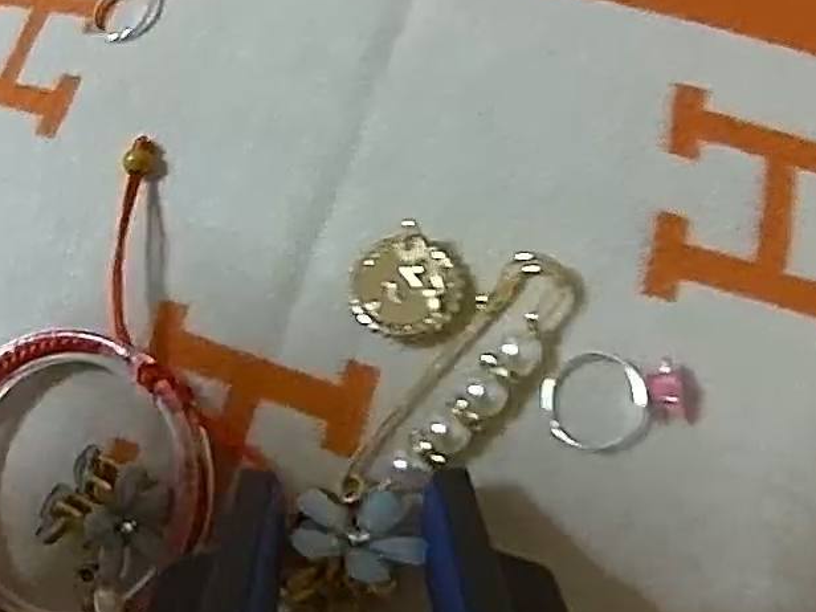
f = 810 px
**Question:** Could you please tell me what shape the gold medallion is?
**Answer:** Round, like a coin

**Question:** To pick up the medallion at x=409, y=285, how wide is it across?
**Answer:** Around 2.1 cm

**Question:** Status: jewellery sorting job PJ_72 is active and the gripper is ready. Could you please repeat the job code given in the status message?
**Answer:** PJ_72

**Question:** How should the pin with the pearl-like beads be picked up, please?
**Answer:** Gently, keeping it closed

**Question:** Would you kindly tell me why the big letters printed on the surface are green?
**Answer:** They're orange, not green

